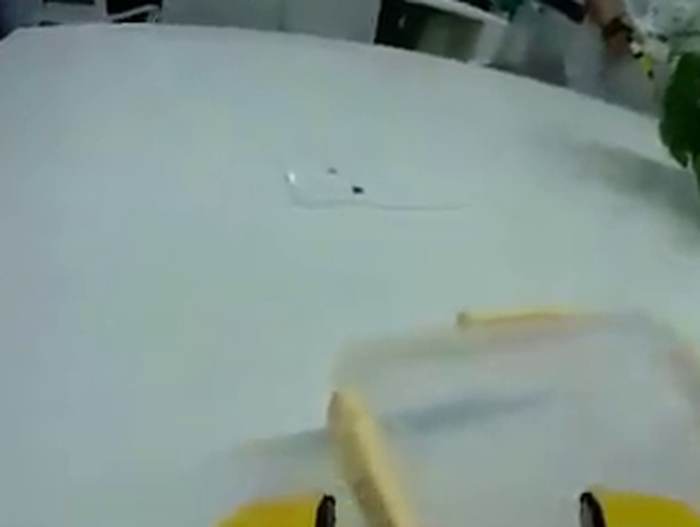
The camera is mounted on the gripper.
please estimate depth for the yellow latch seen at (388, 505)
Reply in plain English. Relative to the camera, the yellow latch seen at (388, 505) sits at a depth of 112 millimeters.
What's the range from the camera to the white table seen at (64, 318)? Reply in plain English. The white table seen at (64, 318) lies at roughly 226 millimeters from the camera.
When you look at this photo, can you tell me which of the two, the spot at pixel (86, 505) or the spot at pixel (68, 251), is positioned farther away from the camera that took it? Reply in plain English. Of the spot at pixel (86, 505) and the spot at pixel (68, 251), the one with the larger depth is the spot at pixel (68, 251).
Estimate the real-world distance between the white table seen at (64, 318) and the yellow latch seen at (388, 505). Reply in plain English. The 3D distance between the white table seen at (64, 318) and the yellow latch seen at (388, 505) comes to 204 millimeters.
